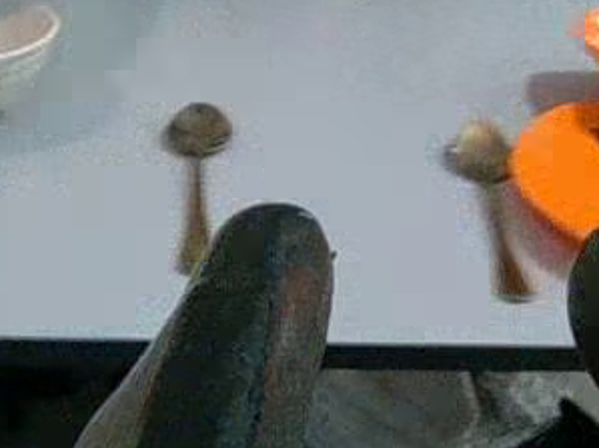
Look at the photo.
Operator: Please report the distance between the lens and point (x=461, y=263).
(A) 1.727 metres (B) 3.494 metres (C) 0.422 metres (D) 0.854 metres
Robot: C
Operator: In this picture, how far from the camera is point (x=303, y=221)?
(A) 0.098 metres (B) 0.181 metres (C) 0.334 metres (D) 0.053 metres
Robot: A
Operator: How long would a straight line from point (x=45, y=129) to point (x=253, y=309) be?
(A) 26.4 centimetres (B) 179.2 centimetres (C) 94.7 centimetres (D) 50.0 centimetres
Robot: D
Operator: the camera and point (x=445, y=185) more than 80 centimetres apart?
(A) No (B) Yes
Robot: A
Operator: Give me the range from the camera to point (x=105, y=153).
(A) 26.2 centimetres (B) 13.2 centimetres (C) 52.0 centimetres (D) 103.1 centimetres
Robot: C
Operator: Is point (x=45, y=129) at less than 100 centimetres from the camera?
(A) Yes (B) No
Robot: A
